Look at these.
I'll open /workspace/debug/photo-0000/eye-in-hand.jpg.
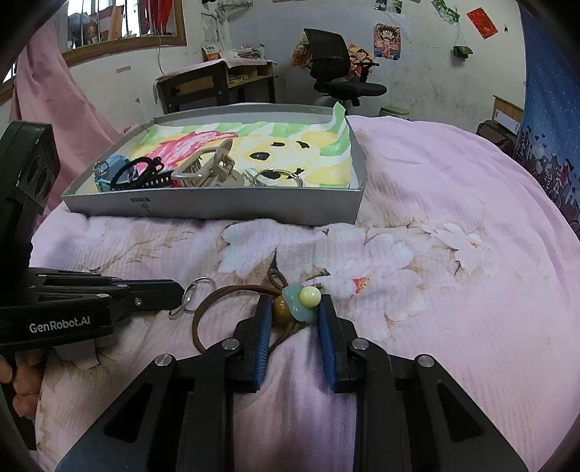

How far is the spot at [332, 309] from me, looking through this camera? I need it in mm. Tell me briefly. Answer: Maybe 102 millimetres.
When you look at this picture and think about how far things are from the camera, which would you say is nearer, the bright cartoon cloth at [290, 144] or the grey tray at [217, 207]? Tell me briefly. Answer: The grey tray is nearer the lens.
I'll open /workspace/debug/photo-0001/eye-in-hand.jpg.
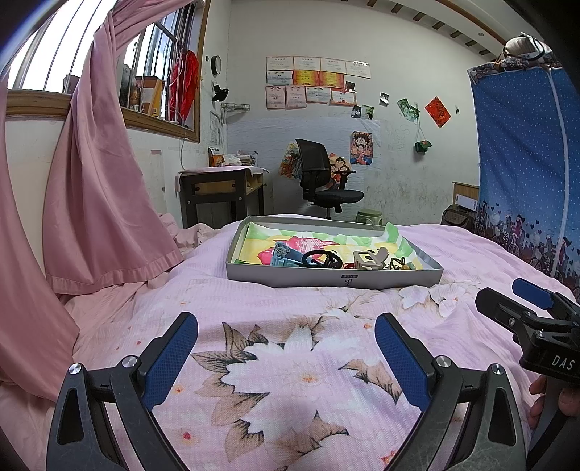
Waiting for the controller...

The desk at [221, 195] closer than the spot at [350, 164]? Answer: Yes
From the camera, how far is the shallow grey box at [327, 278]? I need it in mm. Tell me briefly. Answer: 293 millimetres.
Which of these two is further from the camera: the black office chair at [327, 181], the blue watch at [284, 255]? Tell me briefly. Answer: The black office chair is deeper.
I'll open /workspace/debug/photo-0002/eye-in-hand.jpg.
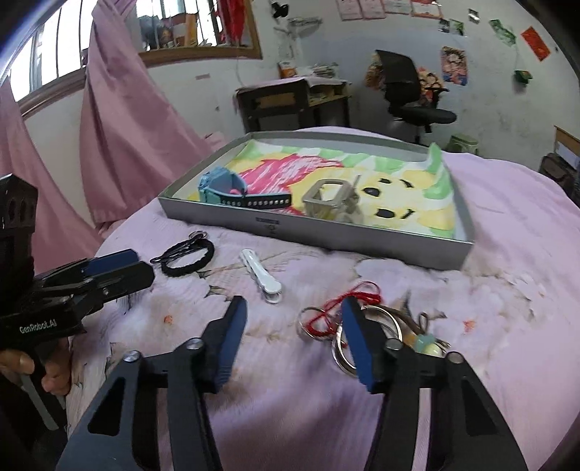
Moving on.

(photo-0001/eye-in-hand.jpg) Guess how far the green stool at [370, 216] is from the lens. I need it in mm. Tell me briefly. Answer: Its depth is about 2099 millimetres.
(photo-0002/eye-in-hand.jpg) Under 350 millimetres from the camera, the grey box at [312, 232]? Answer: Yes
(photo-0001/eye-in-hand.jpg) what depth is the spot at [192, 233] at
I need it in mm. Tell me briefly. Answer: Somewhere near 849 millimetres.
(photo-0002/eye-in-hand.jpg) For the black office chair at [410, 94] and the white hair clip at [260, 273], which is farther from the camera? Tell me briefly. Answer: The black office chair, it's more distant.
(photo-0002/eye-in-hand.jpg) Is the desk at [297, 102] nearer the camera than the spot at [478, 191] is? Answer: No
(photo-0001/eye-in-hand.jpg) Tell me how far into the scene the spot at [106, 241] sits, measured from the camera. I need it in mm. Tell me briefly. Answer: The camera is 421 millimetres from the spot at [106, 241].
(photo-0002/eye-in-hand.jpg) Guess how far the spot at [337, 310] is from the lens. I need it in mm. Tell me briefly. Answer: The camera is 151 millimetres from the spot at [337, 310].
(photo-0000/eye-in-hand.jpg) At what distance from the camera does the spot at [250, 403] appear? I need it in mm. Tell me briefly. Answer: It's 73 millimetres away.
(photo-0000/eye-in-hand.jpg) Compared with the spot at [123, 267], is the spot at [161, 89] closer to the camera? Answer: No
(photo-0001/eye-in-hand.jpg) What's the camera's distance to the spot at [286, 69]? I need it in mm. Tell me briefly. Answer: Roughly 1785 millimetres.
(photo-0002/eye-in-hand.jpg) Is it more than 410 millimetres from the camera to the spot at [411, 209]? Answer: No
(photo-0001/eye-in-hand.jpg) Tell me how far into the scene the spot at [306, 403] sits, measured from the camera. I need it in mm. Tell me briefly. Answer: The depth is 122 millimetres.
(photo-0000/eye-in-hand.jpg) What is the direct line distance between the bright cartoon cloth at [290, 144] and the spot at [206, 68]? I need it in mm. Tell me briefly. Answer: It's about 895 millimetres.
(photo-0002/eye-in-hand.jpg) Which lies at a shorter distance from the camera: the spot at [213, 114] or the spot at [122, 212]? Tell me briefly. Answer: The closer one is the spot at [122, 212].
